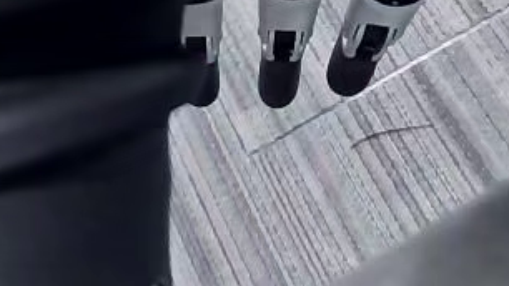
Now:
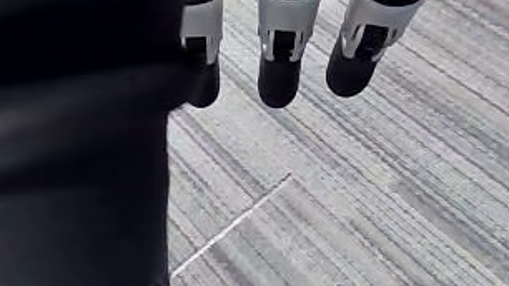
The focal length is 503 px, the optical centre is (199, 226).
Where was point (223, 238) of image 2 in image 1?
[428, 59]
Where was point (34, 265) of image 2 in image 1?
on the gripper
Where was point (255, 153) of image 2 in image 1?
out of view
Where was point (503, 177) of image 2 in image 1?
out of view
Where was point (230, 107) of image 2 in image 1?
out of view
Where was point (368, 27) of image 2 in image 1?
on the gripper
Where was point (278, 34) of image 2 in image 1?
on the gripper
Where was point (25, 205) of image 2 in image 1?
on the gripper
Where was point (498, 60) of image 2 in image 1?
out of view
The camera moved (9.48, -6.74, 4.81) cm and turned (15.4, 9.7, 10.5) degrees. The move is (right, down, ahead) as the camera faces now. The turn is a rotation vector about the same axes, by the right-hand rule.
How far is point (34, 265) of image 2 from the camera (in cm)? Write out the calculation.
Match in image 1: it moves with the camera, so can't triangulate
Estimated depth ~ 5.2 cm
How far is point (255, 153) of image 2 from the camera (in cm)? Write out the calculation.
Match in image 1: out of view, so can't triangulate
Estimated depth ~ 57.1 cm
